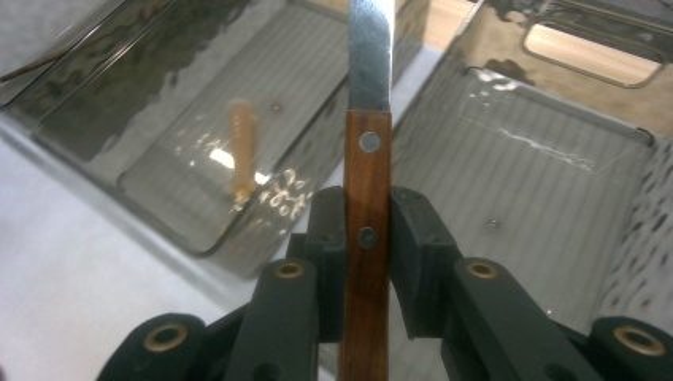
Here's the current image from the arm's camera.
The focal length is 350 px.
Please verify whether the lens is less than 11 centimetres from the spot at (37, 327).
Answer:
no
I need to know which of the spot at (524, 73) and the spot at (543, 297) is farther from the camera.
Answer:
the spot at (524, 73)
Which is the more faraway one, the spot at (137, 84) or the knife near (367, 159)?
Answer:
the spot at (137, 84)
